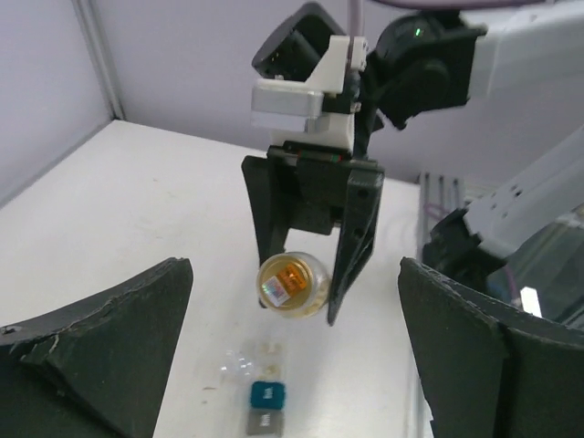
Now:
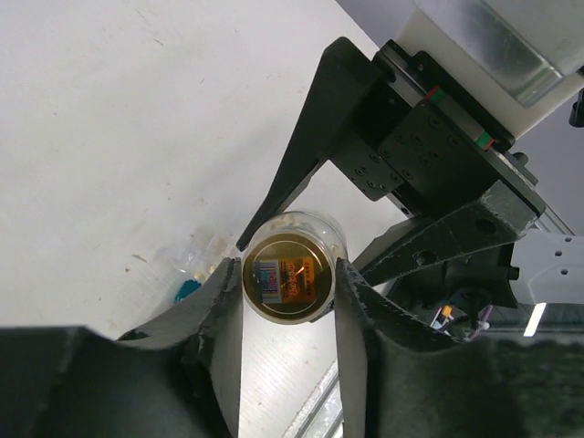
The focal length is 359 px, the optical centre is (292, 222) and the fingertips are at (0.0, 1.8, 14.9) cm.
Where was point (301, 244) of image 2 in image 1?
[282, 260]
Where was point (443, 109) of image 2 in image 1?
[309, 157]
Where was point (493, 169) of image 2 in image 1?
[346, 167]
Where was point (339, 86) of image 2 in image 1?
[257, 176]
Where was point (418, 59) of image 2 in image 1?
[286, 145]
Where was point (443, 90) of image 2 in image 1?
[304, 150]
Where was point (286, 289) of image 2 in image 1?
[288, 288]
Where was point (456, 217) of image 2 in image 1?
[350, 199]
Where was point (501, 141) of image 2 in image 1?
[345, 154]
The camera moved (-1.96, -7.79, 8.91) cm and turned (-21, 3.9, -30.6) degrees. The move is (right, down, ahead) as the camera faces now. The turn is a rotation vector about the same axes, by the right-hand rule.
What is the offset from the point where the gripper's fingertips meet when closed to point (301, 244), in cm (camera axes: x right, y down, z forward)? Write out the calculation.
In image 1: (282, 260)
Lens distortion: small
Corrected for the turn = (282, 260) rotated by (21, -3.9, 30.6) degrees = (275, 115)
Parallax in y = 115 - 244 = -129 px
Pixels from centre = 115 - 222 = -107 px
Depth = (focal length * move down - pixels from centre * move ahead) / parallax = (359 * (-7.79) - (-107) * 8.91) / (-129) = (-2796.61 - (-953.37)) / (-129) = -1843.24 / (-129) = 14.3 cm
Right of the camera = (x - centre x) * depth / focal length = (301 - 292) * 14.3 / 359 = 0.4 cm
Down from the camera = (y - centre y) * depth / focal length = (244 - 222) * 14.3 / 359 = 0.9 cm
Offset = (right, down, depth) - fingertips = (0.4, 0.9, 14.3) - (0.0, 1.8, 14.9) = (0.4, -0.9, -0.6) cm
Would the fingertips close on that exact spot? maybe
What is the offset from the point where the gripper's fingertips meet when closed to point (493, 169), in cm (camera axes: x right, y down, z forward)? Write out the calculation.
In image 1: (346, 167)
Lens distortion: small
Corrected for the turn = (346, 167) rotated by (21, -3.9, 30.6) degrees = (386, 61)
Parallax in y = 61 - 169 = -108 px
Pixels from centre = 61 - 222 = -161 px
Depth = (focal length * move down - pixels from centre * move ahead) / parallax = (359 * (-7.79) - (-161) * 8.91) / (-108) = (-2796.61 - (-1434.51)) / (-108) = -1362.1 / (-108) = 12.6 cm
Right of the camera = (x - centre x) * depth / focal length = (493 - 292) * 12.6 / 359 = 7.1 cm
Down from the camera = (y - centre y) * depth / focal length = (169 - 222) * 12.6 / 359 = -1.9 cm
Offset = (right, down, depth) - fingertips = (7.1, -1.9, 12.6) - (0.0, 1.8, 14.9) = (7.1, -3.7, -2.3) cm
Would the fingertips close on that exact spot? no
